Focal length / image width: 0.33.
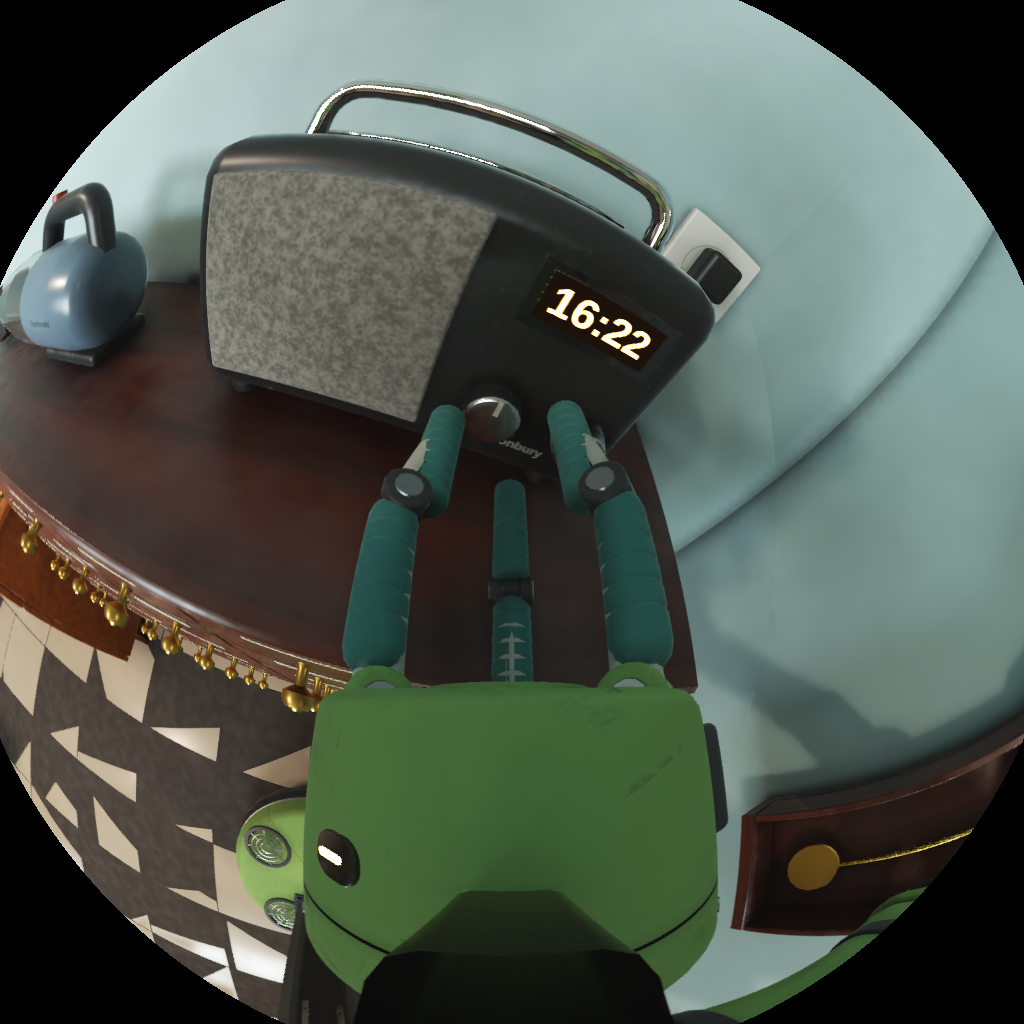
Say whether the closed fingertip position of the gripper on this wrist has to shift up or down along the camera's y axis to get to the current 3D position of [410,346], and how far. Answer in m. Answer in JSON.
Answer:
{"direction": "up", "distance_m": 0.052}

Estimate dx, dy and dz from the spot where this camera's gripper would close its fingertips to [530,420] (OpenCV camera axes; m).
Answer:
(0.011, -0.026, 0.036)

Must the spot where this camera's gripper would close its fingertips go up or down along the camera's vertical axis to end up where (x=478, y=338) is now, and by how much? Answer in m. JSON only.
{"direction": "up", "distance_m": 0.054}

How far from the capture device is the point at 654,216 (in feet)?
0.345

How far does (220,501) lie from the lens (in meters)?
0.122

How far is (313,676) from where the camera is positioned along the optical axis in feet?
0.782

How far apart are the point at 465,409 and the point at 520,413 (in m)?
0.025

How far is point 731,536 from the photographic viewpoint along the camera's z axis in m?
0.463

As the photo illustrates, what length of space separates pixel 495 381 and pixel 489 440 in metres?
0.028

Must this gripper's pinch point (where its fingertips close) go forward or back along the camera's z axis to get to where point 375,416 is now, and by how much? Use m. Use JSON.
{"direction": "forward", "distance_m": 0.038}

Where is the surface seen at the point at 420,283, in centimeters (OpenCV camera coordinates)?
(-3.5, -8.9, 10.7)

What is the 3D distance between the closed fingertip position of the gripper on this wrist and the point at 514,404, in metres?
0.030

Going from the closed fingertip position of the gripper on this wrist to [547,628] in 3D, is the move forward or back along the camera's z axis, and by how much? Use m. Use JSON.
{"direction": "forward", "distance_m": 0.037}

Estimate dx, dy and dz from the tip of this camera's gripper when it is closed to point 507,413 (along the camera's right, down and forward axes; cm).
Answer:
(0.0, -2.3, 1.4)

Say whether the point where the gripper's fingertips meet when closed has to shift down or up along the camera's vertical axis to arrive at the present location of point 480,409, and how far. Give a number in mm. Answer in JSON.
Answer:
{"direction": "up", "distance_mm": 25}

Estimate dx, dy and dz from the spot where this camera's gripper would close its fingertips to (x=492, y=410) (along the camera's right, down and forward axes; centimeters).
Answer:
(-0.7, -2.4, 1.3)

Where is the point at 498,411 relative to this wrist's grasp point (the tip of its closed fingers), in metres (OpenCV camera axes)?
(-0.004, -0.023, 0.012)

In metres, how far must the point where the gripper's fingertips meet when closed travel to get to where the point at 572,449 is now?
0.035

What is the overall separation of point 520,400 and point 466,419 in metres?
0.026

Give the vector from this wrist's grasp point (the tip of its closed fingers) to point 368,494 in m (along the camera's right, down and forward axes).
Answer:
(-0.072, 0.011, 0.035)
